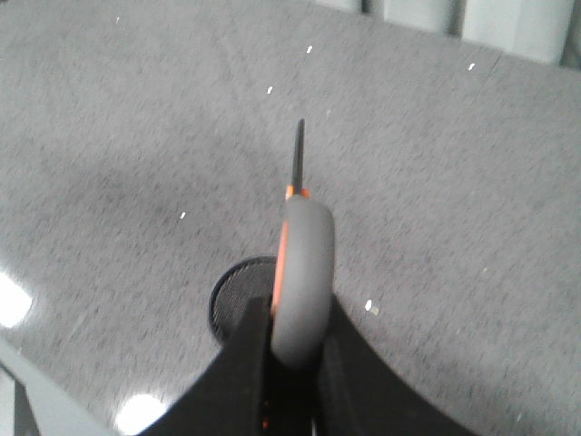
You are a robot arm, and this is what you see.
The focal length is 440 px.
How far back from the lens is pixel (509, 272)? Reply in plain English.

From the viewpoint of this photo, pixel (509, 272) is 0.433 meters away.

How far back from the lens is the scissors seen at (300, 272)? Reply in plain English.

From the viewpoint of this photo, the scissors seen at (300, 272) is 0.083 meters away.

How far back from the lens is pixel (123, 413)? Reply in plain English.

From the viewpoint of this photo, pixel (123, 413) is 0.414 meters away.

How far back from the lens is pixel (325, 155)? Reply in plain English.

From the viewpoint of this photo, pixel (325, 155) is 0.541 meters away.

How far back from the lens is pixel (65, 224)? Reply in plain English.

From the viewpoint of this photo, pixel (65, 224) is 0.540 meters away.

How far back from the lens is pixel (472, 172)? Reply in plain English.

From the viewpoint of this photo, pixel (472, 172) is 0.499 meters away.

